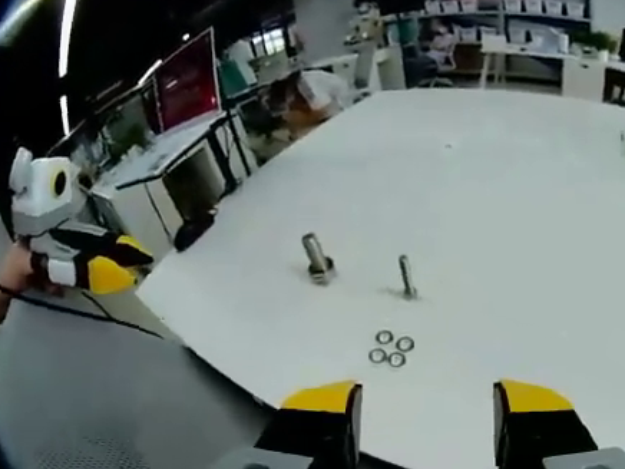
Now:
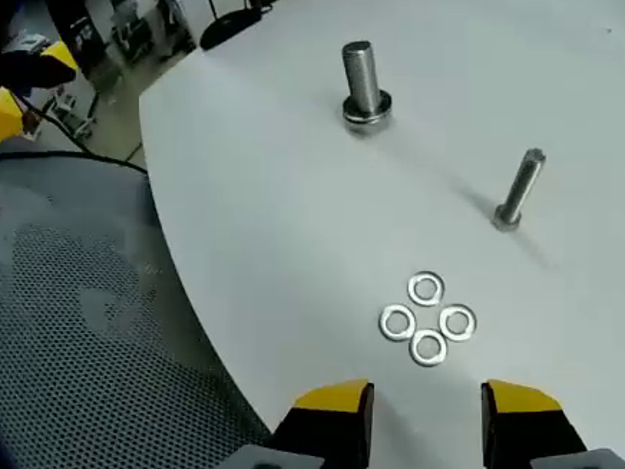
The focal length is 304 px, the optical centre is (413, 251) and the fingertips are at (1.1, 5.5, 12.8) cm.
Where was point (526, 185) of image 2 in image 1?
[408, 275]
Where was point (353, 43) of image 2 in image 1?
[306, 235]
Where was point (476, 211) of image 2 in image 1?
[393, 296]
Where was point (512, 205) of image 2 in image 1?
[408, 287]
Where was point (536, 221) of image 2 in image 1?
[426, 289]
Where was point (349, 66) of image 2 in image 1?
[307, 249]
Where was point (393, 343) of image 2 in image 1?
[378, 363]
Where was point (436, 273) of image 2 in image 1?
[387, 329]
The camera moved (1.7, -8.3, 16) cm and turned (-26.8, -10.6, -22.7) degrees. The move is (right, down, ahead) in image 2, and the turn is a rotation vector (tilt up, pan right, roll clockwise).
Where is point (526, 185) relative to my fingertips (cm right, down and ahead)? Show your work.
Same point in image 1: (408, 275)
Lens distortion: too large to triangulate
Depth ≈ 13.4 cm
Right of the camera ≈ 5.3 cm
Down from the camera ≈ -3.1 cm
From the fingertips = (right, down, depth) − fingertips = (5.3, -3.1, 13.4) − (1.1, 5.5, 12.8) = (4.2, -8.6, 0.6) cm
Between the fingers? no
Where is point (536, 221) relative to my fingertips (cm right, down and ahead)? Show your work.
Same point in image 1: (426, 289)
Lens distortion: small
With the camera's turn undone = (426, 289) rotated by (26.8, 10.6, 22.7) degrees = (498, 159)
Disparity in y = 159 − 221 = -62 px
Pixels from centre = 159 − 251 = -92 px
Depth = (focal length × move down − pixels from centre × move ahead) / disparity = (304 × (-8.3) − (-92) × 16) / (-62) = (-2523.2 − (-1472)) / (-62) = -1051.2 / (-62) = 17.0 cm
Right of the camera ≈ 7.3 cm
Down from the camera ≈ -1.7 cm
From the fingertips = (right, down, depth) − fingertips = (7.3, -1.7, 17.0) − (1.1, 5.5, 12.8) = (6.2, -7.2, 4.2) cm
Between the fingers? no
